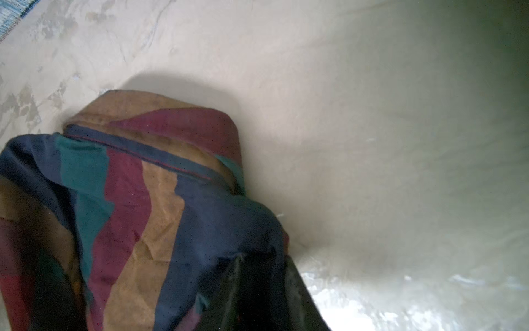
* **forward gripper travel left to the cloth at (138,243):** 1 inch
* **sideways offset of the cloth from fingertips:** Left: 3 inches
